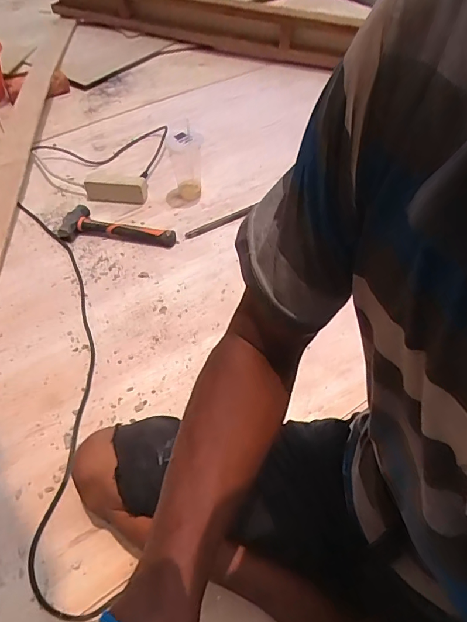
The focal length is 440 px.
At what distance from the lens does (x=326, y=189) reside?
0.272m

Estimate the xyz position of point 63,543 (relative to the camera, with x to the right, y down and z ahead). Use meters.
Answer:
(-0.249, 0.341, 0.640)

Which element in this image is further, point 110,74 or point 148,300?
point 110,74

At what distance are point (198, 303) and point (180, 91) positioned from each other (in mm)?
987

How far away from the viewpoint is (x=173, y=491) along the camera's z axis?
31.7 centimetres

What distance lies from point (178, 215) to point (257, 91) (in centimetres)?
63.7

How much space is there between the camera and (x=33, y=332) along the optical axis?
2.850 ft

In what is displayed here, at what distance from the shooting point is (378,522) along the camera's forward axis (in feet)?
1.389

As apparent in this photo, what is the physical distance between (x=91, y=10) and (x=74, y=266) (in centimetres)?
114.5

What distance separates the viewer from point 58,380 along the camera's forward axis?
80.7 centimetres

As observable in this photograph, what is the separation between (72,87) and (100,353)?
1034 millimetres

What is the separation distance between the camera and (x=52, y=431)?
2.446ft

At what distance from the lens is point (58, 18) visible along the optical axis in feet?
5.365

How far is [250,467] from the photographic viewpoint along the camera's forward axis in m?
0.337

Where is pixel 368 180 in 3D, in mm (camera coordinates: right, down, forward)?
(75, -73, 244)

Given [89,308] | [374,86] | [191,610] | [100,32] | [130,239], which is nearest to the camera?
[374,86]

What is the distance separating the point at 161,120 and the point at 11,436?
106.2cm

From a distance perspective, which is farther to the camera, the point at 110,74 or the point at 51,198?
the point at 110,74

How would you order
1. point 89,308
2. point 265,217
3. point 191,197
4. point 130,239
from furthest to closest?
1. point 191,197
2. point 130,239
3. point 89,308
4. point 265,217

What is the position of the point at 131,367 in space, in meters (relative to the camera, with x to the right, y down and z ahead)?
(-0.192, 0.107, 0.823)

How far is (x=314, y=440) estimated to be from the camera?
1.946 ft

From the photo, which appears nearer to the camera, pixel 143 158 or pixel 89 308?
pixel 89 308

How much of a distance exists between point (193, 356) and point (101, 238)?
406 mm
